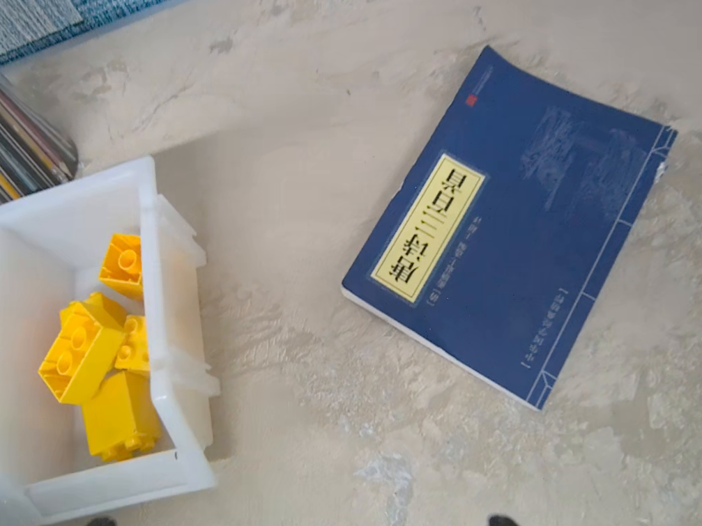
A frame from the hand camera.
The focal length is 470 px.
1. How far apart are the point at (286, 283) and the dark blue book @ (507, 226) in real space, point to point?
14.5 cm
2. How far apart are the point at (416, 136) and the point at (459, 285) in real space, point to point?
11.5 cm
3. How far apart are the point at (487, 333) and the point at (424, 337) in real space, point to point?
3.5 cm
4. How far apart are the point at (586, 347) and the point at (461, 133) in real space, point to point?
14.4 cm
